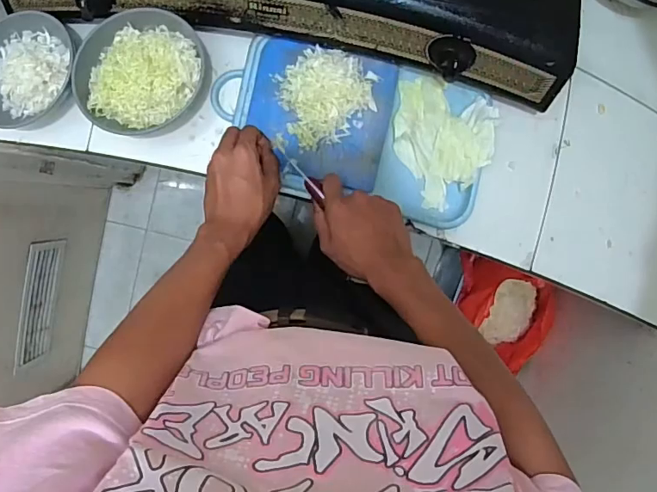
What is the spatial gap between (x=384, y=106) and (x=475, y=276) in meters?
0.609

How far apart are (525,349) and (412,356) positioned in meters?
0.817

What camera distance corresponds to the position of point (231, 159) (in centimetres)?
55.1

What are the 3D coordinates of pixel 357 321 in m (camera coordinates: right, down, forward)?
(0.027, 0.069, 0.486)

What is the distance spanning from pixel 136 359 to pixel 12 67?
46.2 cm

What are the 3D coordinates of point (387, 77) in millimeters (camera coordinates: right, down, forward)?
(80, -211, 638)

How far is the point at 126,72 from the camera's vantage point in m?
0.583

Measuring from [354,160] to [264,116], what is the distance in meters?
0.120

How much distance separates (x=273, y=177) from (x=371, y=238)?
13.0 centimetres

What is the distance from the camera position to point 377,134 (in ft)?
2.118

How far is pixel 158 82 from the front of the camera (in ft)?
1.935

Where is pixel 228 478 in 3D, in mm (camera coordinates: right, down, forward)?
(-57, 137, 287)

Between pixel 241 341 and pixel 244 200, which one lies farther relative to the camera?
pixel 244 200

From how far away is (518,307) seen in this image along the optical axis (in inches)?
45.67

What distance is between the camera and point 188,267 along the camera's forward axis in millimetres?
479

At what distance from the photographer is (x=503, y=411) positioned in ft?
1.309

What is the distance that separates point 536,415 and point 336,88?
412 millimetres

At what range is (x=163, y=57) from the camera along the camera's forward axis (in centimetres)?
59.1

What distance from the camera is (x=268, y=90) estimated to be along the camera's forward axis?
634 mm
